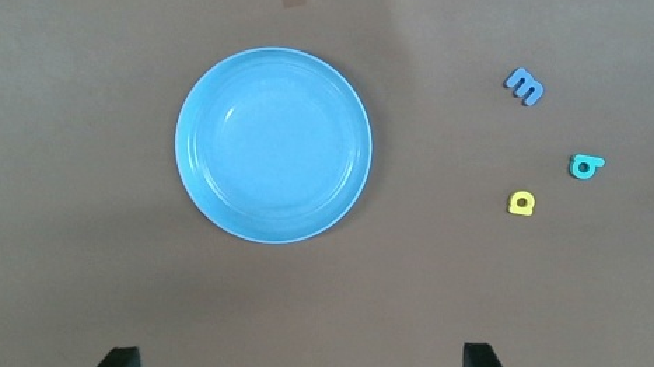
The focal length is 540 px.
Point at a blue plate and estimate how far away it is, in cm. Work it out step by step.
Location: (273, 133)
Opposite edges: (175, 145), (371, 145)
Size in pixels = 371 − 175 = 196 px
True size ≈ 19.8 cm
Distance from the camera = focal length × true size / size in pixels = 540 × 19.8 / 196 = 54.6 cm
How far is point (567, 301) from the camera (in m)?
0.580
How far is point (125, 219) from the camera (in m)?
0.581
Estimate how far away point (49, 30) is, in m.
0.561
